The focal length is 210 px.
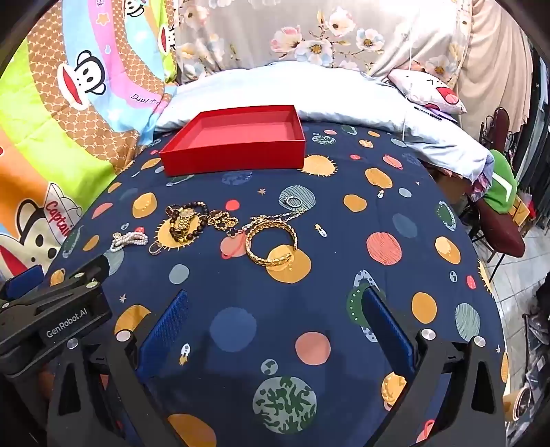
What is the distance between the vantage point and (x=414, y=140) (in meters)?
0.485

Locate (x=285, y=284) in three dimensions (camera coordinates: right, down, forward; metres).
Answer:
(0.009, 0.051, 0.202)

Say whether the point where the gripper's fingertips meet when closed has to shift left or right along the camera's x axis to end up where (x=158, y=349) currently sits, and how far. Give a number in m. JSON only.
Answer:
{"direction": "left", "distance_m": 0.050}

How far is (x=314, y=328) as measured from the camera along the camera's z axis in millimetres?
171

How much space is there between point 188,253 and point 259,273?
0.086 m

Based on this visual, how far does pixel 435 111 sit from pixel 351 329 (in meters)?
1.126

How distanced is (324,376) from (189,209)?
0.251m

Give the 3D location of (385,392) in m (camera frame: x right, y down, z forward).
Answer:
(0.093, 0.137, 0.125)

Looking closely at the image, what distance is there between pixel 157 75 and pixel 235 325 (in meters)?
0.934

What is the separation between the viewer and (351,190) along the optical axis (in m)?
0.298

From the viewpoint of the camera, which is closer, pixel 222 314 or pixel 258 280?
pixel 222 314

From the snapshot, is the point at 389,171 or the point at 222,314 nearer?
the point at 222,314

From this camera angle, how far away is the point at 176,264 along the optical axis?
0.217 meters

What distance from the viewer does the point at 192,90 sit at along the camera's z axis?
74.3 centimetres

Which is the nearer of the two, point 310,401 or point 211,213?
point 310,401

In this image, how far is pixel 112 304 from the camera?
17.9cm

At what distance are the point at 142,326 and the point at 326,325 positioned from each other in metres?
0.150

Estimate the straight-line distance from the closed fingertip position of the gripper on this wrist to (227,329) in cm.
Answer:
8.0

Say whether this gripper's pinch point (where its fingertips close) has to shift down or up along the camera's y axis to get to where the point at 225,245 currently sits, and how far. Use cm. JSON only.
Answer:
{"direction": "up", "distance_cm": 2.1}

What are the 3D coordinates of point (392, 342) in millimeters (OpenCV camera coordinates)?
(50, 48, 73)

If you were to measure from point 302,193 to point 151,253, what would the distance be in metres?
0.215

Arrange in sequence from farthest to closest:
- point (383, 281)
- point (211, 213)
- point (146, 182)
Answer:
point (146, 182), point (211, 213), point (383, 281)

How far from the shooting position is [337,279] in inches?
8.01

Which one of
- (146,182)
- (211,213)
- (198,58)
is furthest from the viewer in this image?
(198,58)

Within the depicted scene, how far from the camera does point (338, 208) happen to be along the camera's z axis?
0.273 metres

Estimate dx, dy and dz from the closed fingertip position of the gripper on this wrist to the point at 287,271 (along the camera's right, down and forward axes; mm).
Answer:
(10, 3, 83)

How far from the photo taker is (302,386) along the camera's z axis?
13.7 centimetres
